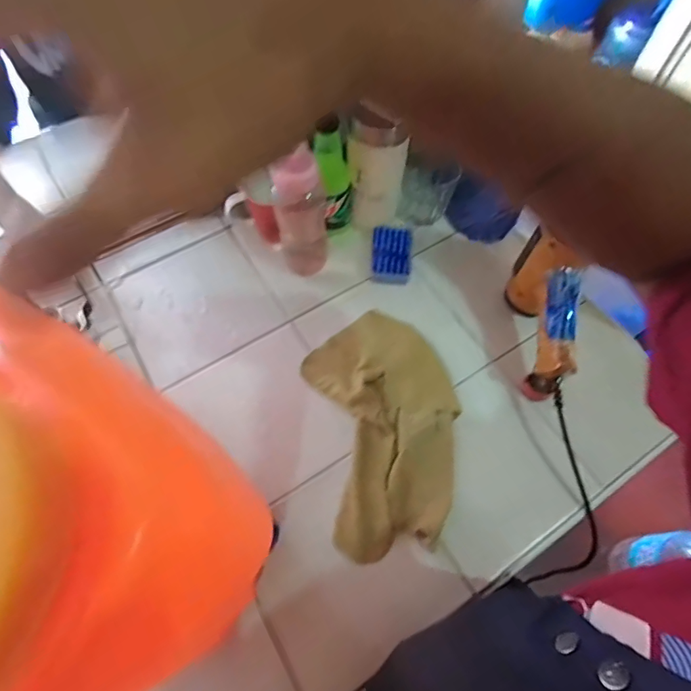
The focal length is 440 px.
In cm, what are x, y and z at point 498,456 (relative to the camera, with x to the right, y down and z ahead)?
(20.3, 14.7, 58.5)

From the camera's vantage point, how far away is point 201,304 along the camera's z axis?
2.115ft

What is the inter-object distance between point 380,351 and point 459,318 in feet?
0.423

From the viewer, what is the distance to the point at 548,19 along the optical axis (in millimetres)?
1618

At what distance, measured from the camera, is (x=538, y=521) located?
1.802ft

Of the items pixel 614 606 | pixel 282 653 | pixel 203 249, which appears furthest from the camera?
pixel 203 249

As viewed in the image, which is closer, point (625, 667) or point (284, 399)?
point (625, 667)

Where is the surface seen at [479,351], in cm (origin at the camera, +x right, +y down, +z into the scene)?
(18.6, 0.8, 61.6)

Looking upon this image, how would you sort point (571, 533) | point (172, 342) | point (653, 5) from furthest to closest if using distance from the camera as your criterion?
point (653, 5), point (172, 342), point (571, 533)

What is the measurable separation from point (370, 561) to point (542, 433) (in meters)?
0.268

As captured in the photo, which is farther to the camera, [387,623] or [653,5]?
[653,5]

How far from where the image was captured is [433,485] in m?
0.538

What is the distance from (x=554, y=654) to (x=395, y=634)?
24.4 cm

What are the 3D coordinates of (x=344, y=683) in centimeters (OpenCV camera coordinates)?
(-0.1, 34.4, 45.0)

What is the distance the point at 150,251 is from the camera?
0.687m

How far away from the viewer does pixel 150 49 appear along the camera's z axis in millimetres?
110

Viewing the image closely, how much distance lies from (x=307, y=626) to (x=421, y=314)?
41.4cm

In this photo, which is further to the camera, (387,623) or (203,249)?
(203,249)

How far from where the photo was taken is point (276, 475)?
551mm

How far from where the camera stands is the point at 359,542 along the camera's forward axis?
1.620ft

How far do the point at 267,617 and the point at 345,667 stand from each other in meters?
0.095

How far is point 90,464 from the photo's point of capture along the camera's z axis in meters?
0.162

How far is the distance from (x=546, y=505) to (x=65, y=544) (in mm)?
545
